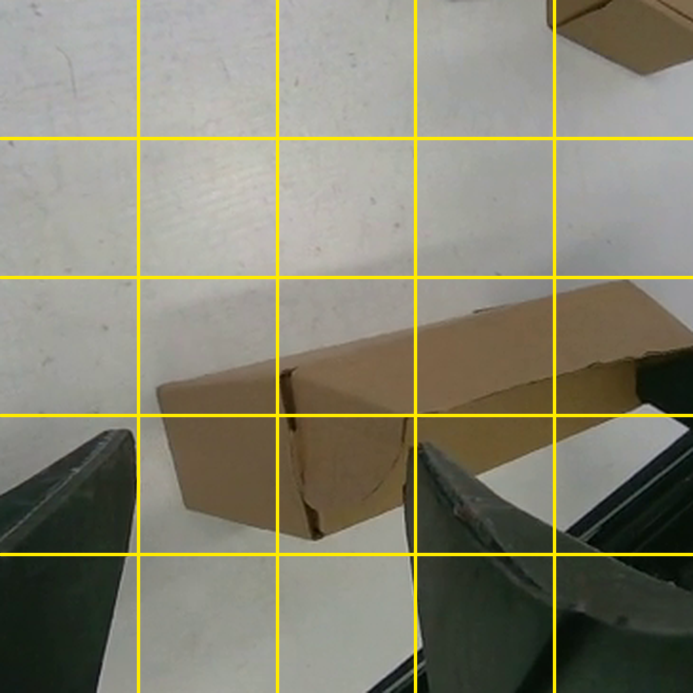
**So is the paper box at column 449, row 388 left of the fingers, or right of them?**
right

